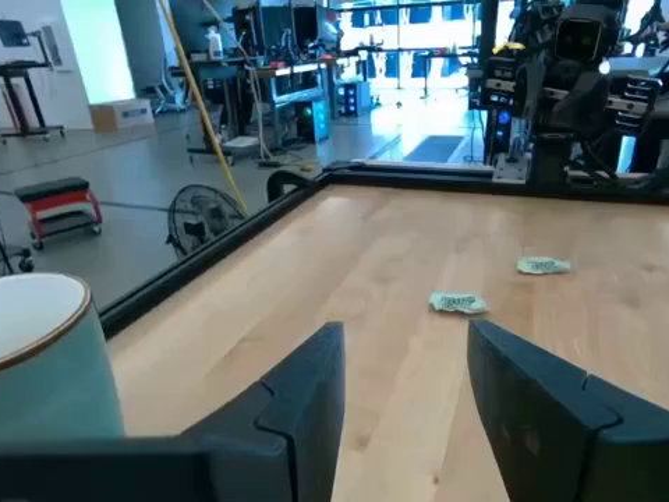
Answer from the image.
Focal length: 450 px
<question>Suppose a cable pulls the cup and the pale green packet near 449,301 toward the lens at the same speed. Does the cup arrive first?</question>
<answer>yes</answer>
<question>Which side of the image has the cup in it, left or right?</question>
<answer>left</answer>
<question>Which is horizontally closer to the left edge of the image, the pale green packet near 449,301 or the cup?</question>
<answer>the cup</answer>
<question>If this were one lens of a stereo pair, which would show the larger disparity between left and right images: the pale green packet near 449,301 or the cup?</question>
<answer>the cup</answer>
